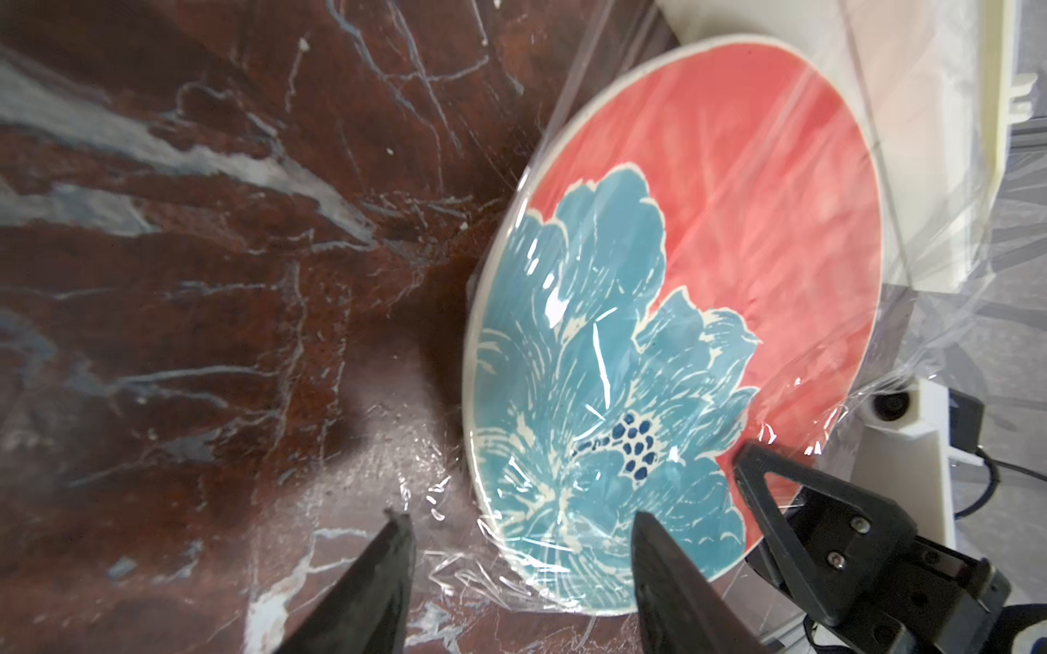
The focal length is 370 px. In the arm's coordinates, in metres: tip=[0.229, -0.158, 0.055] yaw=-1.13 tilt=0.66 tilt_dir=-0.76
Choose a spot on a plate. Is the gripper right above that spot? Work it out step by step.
Plate: pixel (678, 294)
Spot straight below the gripper: (474, 479)
Error right in the image ≈ 0.097 m
Error up in the image ≈ 0.046 m
Image right, in the arm's axes = (cos(yaw), sin(yaw)) = (cos(-1.13), sin(-1.13)) = (0.427, -0.904)
Image up, in the arm's axes = (-sin(yaw), cos(yaw)) = (0.904, 0.427)
Move = error right × image right + error up × image up = 0.097 × (0.427, -0.904) + 0.046 × (0.904, 0.427) = (0.083, -0.068) m
Target = tip + move = (0.229, -0.158) + (0.083, -0.068) = (0.312, -0.226) m
Length of the move = √(0.083² + (-0.068)²) = 0.107 m
Lined up (within 0.02 m)? 0.107 ≥ 0.02, so no
